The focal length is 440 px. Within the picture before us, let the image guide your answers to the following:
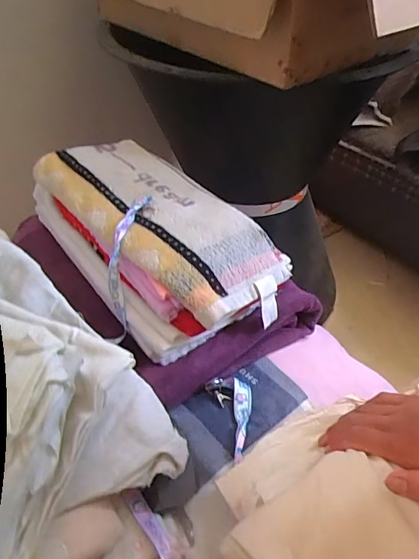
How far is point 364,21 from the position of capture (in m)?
0.644

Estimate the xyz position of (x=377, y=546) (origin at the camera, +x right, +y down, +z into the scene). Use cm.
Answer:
(11.7, 18.6, 30.3)

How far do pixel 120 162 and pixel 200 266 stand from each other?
0.778ft

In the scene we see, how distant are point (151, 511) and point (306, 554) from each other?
159 mm

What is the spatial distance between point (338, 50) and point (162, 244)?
16.55 inches

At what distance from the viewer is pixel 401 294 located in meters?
1.315

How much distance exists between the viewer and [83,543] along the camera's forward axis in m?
0.348

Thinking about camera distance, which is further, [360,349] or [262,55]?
[360,349]

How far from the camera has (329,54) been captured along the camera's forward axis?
0.640 metres

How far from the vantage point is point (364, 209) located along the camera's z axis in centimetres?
141.0

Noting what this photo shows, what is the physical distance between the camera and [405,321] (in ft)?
4.102

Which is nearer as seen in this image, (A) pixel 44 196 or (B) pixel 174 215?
(B) pixel 174 215

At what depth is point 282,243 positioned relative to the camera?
1.037 metres

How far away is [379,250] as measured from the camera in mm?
1432

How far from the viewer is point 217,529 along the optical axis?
40.4cm

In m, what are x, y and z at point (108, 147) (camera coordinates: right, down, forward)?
(-0.147, -0.193, 0.636)

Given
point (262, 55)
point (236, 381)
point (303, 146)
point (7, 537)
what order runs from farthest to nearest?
point (303, 146) → point (262, 55) → point (236, 381) → point (7, 537)

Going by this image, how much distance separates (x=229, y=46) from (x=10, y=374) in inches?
20.10

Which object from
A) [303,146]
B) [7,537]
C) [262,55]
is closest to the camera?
[7,537]

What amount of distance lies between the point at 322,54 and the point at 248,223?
0.302 m

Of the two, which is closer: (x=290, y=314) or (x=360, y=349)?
(x=290, y=314)

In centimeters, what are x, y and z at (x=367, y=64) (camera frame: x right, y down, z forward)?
(25.2, -34.3, 69.5)

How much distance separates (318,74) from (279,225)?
1.325ft
